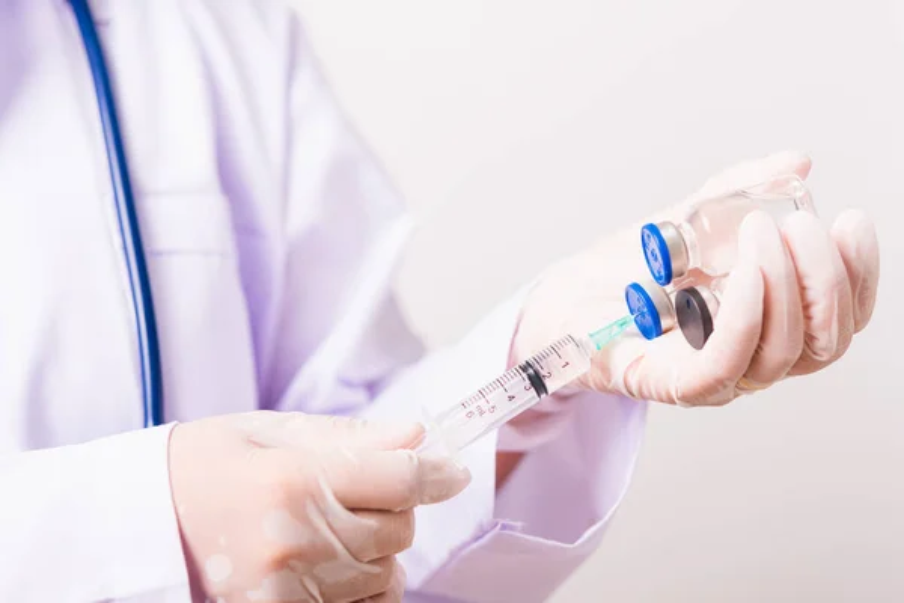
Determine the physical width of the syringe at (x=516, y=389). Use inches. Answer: 0.6 in
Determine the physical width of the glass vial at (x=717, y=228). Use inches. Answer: 0.9 in
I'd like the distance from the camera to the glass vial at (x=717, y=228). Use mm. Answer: 451 mm
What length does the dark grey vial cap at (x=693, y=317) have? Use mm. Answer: 20 mm
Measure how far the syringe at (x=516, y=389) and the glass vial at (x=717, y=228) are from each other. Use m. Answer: 0.086 m
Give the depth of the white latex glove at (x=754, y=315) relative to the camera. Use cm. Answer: 41.6 cm
